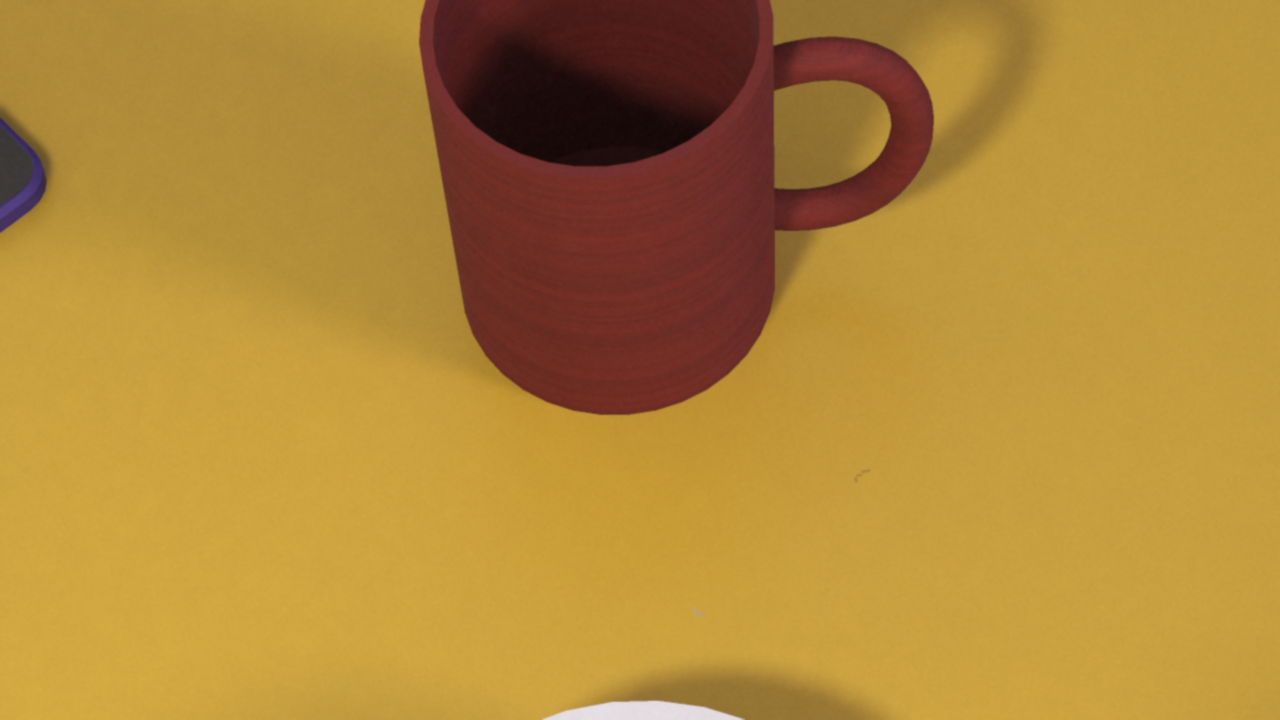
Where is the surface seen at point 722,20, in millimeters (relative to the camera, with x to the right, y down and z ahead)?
(19, -77, 741)

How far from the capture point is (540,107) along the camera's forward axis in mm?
786

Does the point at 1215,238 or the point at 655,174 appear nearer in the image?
the point at 655,174

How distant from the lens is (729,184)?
711 mm

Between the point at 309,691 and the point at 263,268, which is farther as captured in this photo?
the point at 263,268

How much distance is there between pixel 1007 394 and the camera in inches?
30.53

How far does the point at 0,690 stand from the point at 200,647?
0.047 m

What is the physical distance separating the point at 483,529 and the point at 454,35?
11.7cm

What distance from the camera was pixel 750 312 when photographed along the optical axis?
0.769m

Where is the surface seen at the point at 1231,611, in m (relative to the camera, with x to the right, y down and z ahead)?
(0.135, 0.058, 0.746)

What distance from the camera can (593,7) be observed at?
75.8 centimetres

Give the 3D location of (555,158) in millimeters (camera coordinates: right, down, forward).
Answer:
(-21, -50, 808)

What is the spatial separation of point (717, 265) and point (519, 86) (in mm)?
74

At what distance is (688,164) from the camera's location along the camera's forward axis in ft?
2.268

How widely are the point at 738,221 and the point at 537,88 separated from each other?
0.077 m

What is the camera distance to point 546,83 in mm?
779

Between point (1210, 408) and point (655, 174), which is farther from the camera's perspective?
point (1210, 408)

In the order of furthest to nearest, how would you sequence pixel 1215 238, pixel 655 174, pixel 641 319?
1. pixel 1215 238
2. pixel 641 319
3. pixel 655 174

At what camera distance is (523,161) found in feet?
2.260

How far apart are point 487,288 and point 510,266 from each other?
21mm

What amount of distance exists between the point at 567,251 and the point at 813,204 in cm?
8.1

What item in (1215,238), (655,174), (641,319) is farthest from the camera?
(1215,238)

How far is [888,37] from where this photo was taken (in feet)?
2.715
